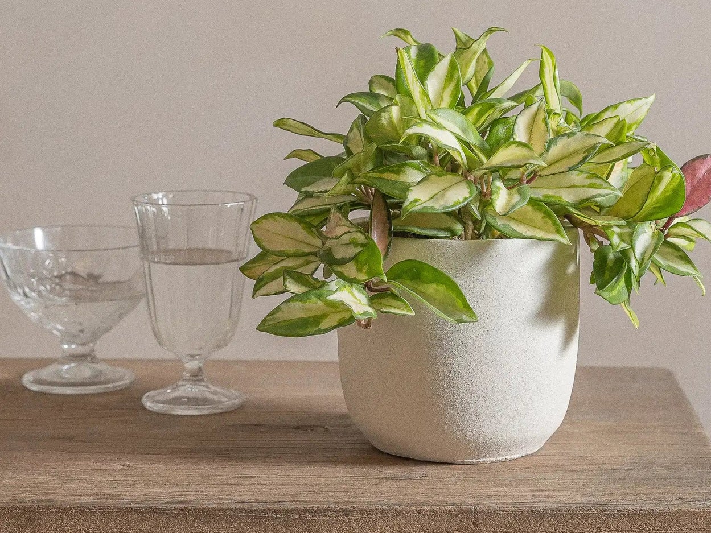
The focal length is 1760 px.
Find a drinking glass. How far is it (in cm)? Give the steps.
Position in the image: (193, 286)
Edge pixels: (193, 413), (195, 190)
Apparent size = √((195 - 193)² + (413 - 190)²) = 223 px
Physical size ≈ 15.7 cm
Distance = focal length × physical size / apparent size = 1760 × 15.7 / 223 = 123.9 cm
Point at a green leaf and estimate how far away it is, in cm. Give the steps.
Position in the image: (307, 315)
Edge pixels: (256, 327), (350, 310)
Apparent size = √((350 - 256)² + (327 - 310)²) = 96 px
Physical size ≈ 5.8 cm
Distance = focal length × physical size / apparent size = 1760 × 5.8 / 96 = 106.3 cm
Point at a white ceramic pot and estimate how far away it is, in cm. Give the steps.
Position in the image: (469, 360)
Edge pixels: (368, 438), (578, 266)
Apparent size = √((578 - 368)² + (438 - 266)²) = 271 px
Physical size ≈ 17.0 cm
Distance = focal length × physical size / apparent size = 1760 × 17.0 / 271 = 110.4 cm
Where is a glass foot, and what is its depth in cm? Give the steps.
Position in the image: (77, 377)
Edge pixels: (22, 379), (134, 376)
Apparent size = √((134 - 22)² + (379 - 376)²) = 112 px
Physical size ≈ 8.5 cm
Distance = focal length × physical size / apparent size = 1760 × 8.5 / 112 = 133.6 cm
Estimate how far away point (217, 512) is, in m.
1.036
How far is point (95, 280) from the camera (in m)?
1.303
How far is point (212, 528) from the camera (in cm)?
103.6
